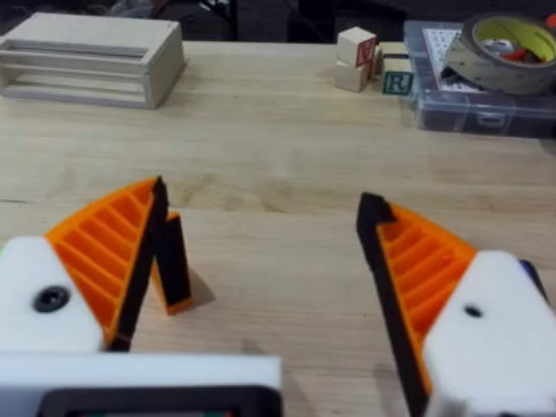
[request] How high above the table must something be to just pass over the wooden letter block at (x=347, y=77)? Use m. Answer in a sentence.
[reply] The top of the wooden letter block at (x=347, y=77) is 0.027 m above the table.
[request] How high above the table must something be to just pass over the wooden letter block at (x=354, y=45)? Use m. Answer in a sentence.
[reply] The top of the wooden letter block at (x=354, y=45) is 0.059 m above the table.
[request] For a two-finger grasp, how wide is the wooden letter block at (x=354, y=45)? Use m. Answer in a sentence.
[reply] Side to side, the width of the wooden letter block at (x=354, y=45) is about 0.038 m.
